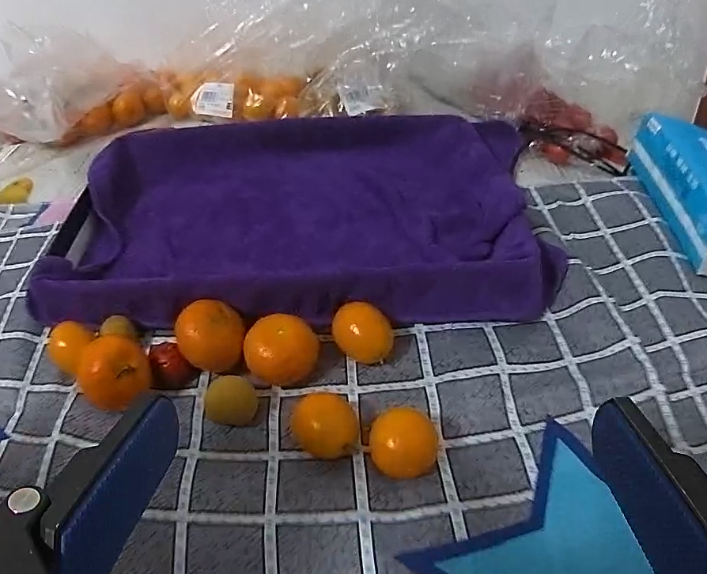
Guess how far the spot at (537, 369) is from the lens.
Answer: about 26.3 cm
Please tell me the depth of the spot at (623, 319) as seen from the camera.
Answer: about 27.7 cm
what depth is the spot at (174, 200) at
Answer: about 38.7 cm
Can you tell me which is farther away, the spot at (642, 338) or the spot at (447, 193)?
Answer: the spot at (447, 193)
